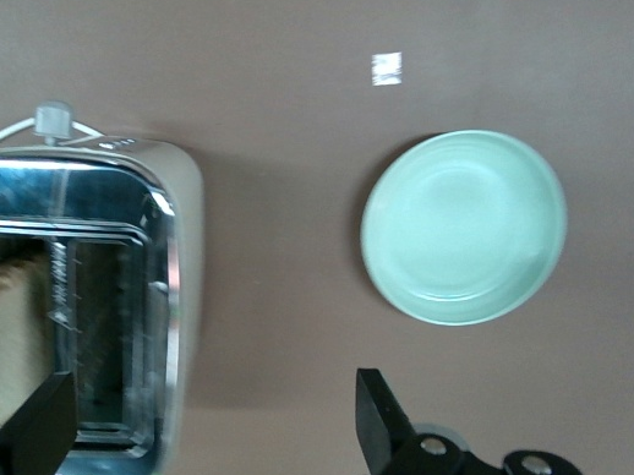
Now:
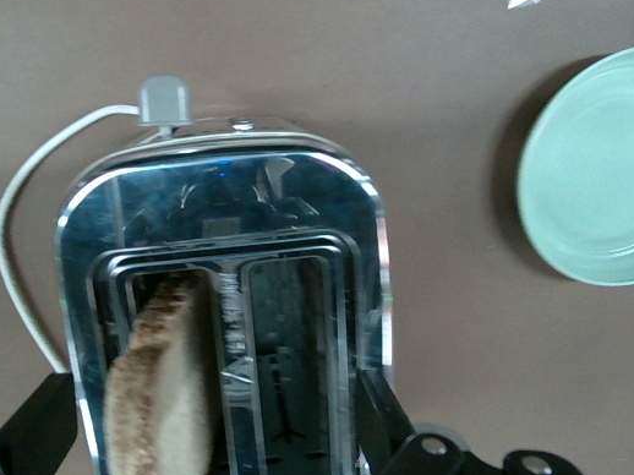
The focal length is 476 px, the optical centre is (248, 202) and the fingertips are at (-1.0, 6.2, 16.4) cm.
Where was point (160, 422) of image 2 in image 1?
out of view
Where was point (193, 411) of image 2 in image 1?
[30, 345]
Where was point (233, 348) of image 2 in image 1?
[57, 298]
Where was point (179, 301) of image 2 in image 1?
[30, 262]
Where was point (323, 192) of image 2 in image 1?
[130, 199]
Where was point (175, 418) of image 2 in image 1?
[5, 340]
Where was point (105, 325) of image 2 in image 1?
out of view
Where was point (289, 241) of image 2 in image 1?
[104, 230]
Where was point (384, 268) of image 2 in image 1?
[171, 260]
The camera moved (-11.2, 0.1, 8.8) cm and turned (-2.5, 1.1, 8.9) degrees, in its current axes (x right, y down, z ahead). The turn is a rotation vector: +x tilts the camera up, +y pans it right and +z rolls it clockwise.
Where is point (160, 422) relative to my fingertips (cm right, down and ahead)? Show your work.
In image 1: out of view, so can't triangulate
Depth by eye ≈ 18.8 cm
Right of the camera = (x − centre x) × depth / focal length = (160 − 248) × 18.8 / 476 = -3.5 cm
Down from the camera = (y − centre y) × depth / focal length = (422 − 202) × 18.8 / 476 = 8.7 cm
From the fingertips = (right, down, depth) − fingertips = (-3.5, 8.7, 18.8) − (-1.0, 6.2, 16.4) = (-2.5, 2.5, 2.4) cm
Between the fingers? no
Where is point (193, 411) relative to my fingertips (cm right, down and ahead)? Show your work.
In image 1: (30, 345)
Lens distortion: small
Corrected for the turn = (30, 345) rotated by (2.5, -1.1, -8.9) degrees = (45, 356)
Parallax in x = 45 − 193 = -148 px
Pixels from centre = 45 − 248 = -203 px
Depth = (focal length × move right − pixels from centre × move ahead) / parallax = (476 × (-11.2) − (-203) × 8.8) / (-148) = (-5331.2 − (-1786.4)) / (-148) = -3544.8 / (-148) = 24.0 cm
Right of the camera = (x − centre x) × depth / focal length = (193 − 248) × 24.0 / 476 = -2.8 cm
Down from the camera = (y − centre y) × depth / focal length = (411 − 202) × 24.0 / 476 = 10.5 cm
From the fingertips = (right, down, depth) − fingertips = (-2.8, 10.5, 24.0) − (-1.0, 6.2, 16.4) = (-1.8, 4.3, 7.6) cm
Between the fingers? no
